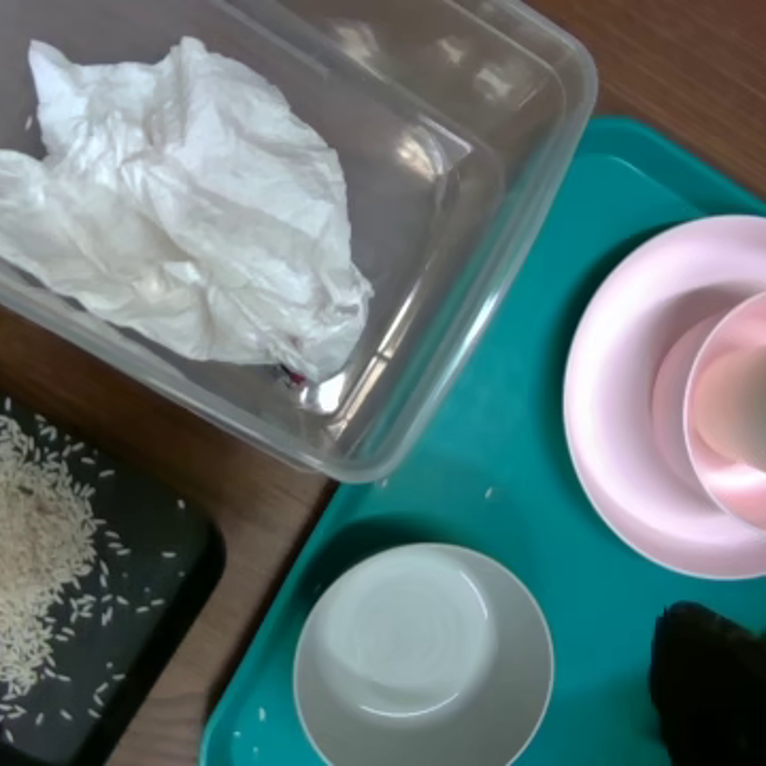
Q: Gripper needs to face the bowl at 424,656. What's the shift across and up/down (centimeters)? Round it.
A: right 5 cm; down 21 cm
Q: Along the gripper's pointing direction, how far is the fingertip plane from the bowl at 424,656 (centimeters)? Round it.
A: 19 cm
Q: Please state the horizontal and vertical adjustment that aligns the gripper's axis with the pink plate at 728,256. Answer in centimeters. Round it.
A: right 21 cm; down 3 cm
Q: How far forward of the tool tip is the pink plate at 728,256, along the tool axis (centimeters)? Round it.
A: 29 cm
